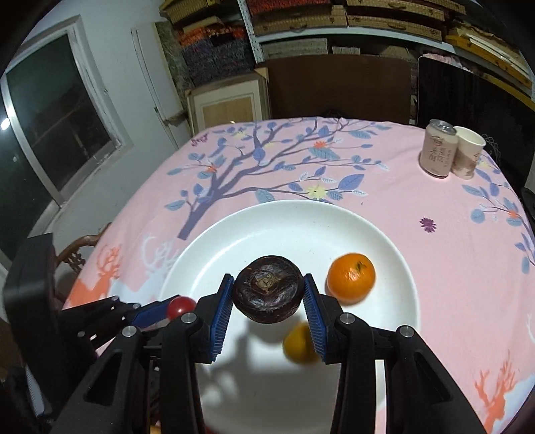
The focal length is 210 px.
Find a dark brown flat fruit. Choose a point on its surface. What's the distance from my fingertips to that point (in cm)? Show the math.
Where the fingertips would meet: pixel (270, 284), depth ≈ 12.9 cm
Dark brown flat fruit: pixel (267, 288), depth ≈ 10.9 cm
Ahead = object depth - fingertip depth = 10.9 - 12.9 = -2.0 cm
Right of the fingertips ≈ -0.2 cm
Down from the fingertips ≈ -0.3 cm
Straight-line distance = sqrt(ahead^2 + right^2 + down^2) = sqrt((-2.0)^2 + (-0.2)^2 + (-0.3)^2) = 2.0 cm
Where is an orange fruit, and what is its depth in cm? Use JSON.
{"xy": [350, 278], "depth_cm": 16.2}
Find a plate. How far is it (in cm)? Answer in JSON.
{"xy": [301, 226], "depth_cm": 24.1}
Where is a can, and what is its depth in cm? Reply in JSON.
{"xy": [437, 148], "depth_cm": 23.3}
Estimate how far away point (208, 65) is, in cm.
109.4
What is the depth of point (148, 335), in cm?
6.9
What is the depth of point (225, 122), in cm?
123.9
